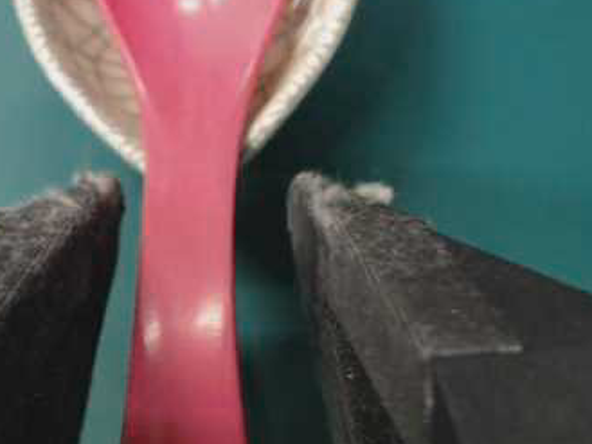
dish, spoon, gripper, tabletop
I'd like the distance from the camera to point 152,322. Report lengths in cm. 16.7cm
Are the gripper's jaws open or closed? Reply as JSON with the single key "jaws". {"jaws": "open"}
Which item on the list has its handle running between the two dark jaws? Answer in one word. Spoon
Does the pink spoon at 186,78 appear closer to the camera than point 474,124 in this picture? yes
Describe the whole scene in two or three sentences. A glossy pink spoon-like utensil rests over a pale, patterned dish at the top of the view, with its handle running down to the bottom edge. Two dark, worn gripper jaws sit on either side of the handle. The surface underneath is plain teal.
